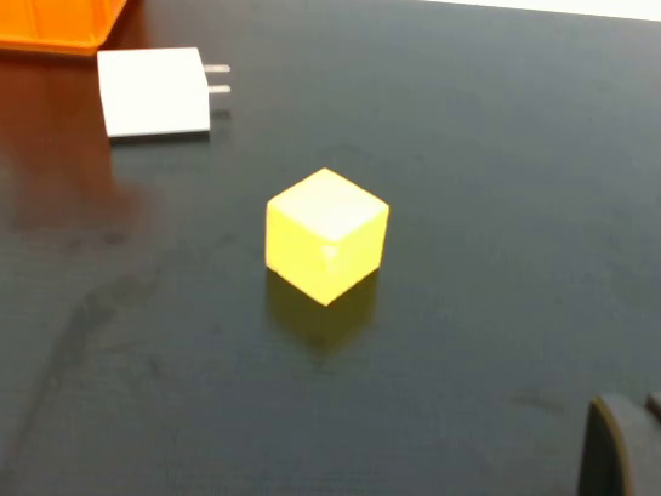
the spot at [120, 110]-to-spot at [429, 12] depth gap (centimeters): 17
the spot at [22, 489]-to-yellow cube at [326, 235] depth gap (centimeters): 5
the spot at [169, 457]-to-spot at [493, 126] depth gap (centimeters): 18
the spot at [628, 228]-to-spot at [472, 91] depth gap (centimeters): 9
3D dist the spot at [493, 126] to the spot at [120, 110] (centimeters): 21
